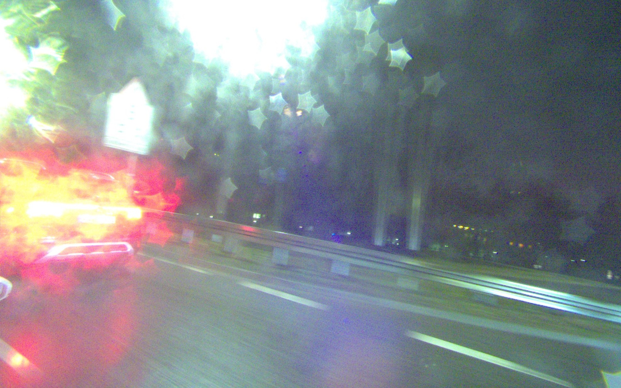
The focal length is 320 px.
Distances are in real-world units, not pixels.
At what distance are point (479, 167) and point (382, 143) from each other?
57913mm

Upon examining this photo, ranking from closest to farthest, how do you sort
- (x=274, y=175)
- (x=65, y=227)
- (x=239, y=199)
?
(x=65, y=227)
(x=274, y=175)
(x=239, y=199)

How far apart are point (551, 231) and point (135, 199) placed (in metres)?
75.8

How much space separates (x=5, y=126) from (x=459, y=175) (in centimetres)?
8290

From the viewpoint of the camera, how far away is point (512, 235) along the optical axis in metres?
51.3

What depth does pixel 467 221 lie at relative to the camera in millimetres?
53136

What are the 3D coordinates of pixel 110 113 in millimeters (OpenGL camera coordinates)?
(-6191, 2639, -9815)

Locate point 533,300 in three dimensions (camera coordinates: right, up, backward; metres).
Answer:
(3.93, -1.66, -5.66)

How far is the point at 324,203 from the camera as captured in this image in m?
50.5

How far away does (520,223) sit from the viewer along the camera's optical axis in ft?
180

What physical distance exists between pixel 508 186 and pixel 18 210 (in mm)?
84823

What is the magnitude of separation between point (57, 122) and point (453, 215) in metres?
51.8

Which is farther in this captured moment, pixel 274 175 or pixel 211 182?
pixel 211 182

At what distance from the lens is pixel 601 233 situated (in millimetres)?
50902

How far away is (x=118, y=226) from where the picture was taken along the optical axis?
14.9 feet

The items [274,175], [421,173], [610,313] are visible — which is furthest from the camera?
[421,173]

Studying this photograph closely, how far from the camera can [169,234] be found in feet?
30.8

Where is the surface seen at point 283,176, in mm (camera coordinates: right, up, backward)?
(-1160, 1042, -13248)

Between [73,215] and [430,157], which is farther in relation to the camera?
[430,157]

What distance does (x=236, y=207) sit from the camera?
57195 mm

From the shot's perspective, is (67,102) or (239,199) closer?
(67,102)

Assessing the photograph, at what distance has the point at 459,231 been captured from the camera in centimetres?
5433

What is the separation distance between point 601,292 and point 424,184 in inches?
353
